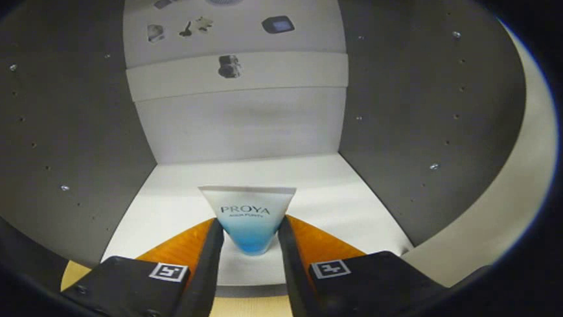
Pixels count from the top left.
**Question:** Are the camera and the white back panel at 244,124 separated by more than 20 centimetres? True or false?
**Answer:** true

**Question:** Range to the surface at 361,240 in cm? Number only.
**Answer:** 21.1

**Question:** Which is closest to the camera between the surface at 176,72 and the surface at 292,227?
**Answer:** surface at 292,227

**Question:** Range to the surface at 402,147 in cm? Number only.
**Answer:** 21.4

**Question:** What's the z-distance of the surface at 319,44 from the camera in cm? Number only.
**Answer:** 28.7

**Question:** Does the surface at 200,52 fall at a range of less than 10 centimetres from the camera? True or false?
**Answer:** false

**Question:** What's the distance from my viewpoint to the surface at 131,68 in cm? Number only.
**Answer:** 25.4

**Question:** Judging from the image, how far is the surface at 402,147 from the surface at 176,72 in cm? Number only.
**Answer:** 33.6

